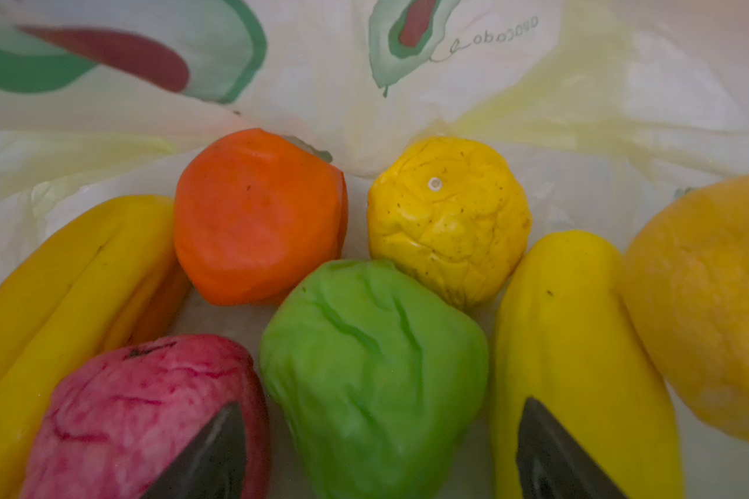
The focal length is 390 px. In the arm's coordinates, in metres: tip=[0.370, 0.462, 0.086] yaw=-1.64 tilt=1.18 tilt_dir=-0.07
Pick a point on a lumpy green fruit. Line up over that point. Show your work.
Lumpy green fruit: at (371, 379)
Spot straight below the gripper: (377, 438)
Gap right in the picture ~ -0.001 m
Gap up in the picture ~ 0.013 m
Picture right, in the arm's axes = (cos(yaw), sin(yaw)) = (cos(-1.64), sin(-1.64)) = (-0.069, -0.998)
Picture up, in the arm's axes = (-sin(yaw), cos(yaw)) = (0.998, -0.069)
Move = gap right * picture right + gap up * picture up = -0.001 * (-0.069, -0.998) + 0.013 * (0.998, -0.069) = (0.013, 0.000) m
New position = tip + move = (0.370, 0.462) + (0.013, 0.000) = (0.383, 0.462) m
Distance to move = sqrt(0.013**2 + 0.000**2) = 0.013 m
Lined up before the move (within 0.02 m)? 0.013 < 0.02, so yes
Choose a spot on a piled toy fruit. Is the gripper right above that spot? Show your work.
Piled toy fruit: at (450, 214)
Spot straight below the gripper: (377, 438)
Gap right in the picture ~ 0.028 m
Gap up in the picture ~ 0.069 m
Picture right, in the arm's axes = (cos(yaw), sin(yaw)) = (cos(-1.64), sin(-1.64)) = (-0.069, -0.998)
Picture up, in the arm's axes = (-sin(yaw), cos(yaw)) = (0.998, -0.069)
Move = gap right * picture right + gap up * picture up = 0.028 * (-0.069, -0.998) + 0.069 * (0.998, -0.069) = (0.067, -0.033) m
New position = tip + move = (0.370, 0.462) + (0.067, -0.033) = (0.437, 0.429) m
Distance to move = sqrt(0.067**2 + (-0.033)**2) = 0.075 m
Lined up (within 0.02 m)? 0.075 >= 0.02, so no
